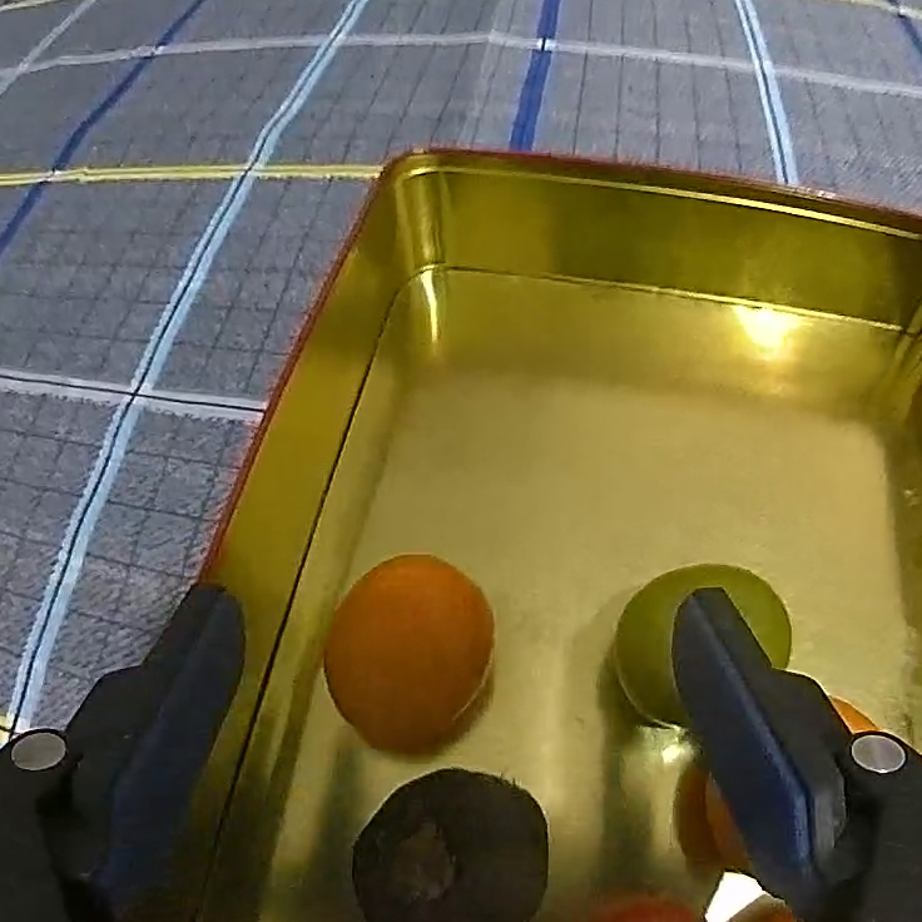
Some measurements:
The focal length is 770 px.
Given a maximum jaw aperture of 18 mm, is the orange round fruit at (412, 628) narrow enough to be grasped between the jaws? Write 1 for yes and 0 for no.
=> 0
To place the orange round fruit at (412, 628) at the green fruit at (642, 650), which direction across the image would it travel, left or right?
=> right
